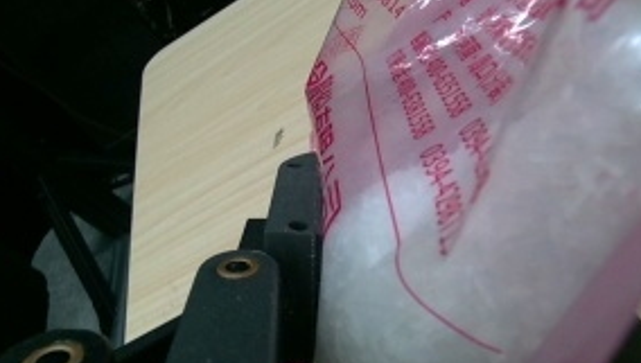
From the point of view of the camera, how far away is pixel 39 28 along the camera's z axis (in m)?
1.22

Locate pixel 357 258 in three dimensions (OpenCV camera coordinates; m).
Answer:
(0.006, 0.012, 0.077)

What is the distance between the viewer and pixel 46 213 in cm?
117.0

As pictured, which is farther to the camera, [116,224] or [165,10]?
[165,10]

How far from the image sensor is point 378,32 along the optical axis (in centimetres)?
11.1

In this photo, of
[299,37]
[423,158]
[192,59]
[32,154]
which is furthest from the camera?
[32,154]

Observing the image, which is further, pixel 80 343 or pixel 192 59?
pixel 192 59

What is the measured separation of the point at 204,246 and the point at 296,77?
130 millimetres

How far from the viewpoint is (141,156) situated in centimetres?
36.5

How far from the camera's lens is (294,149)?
0.931ft

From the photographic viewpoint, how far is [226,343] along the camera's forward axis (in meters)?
0.06

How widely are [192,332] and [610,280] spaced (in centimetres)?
5.1

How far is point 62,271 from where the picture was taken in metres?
1.28

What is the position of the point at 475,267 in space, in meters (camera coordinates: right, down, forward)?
(0.020, 0.011, 0.062)

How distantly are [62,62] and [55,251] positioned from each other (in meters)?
0.50

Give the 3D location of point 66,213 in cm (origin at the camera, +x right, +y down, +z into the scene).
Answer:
(-60.5, 7.6, 118.6)

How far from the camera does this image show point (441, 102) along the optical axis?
0.08 metres

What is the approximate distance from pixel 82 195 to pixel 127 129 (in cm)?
23.2

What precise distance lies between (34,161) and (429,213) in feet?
4.33

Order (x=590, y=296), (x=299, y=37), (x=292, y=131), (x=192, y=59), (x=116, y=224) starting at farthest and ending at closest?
(x=116, y=224) > (x=192, y=59) > (x=299, y=37) > (x=292, y=131) > (x=590, y=296)

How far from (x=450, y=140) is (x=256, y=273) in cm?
3.6

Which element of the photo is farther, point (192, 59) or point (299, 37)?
point (192, 59)

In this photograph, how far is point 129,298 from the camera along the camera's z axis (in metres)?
0.28
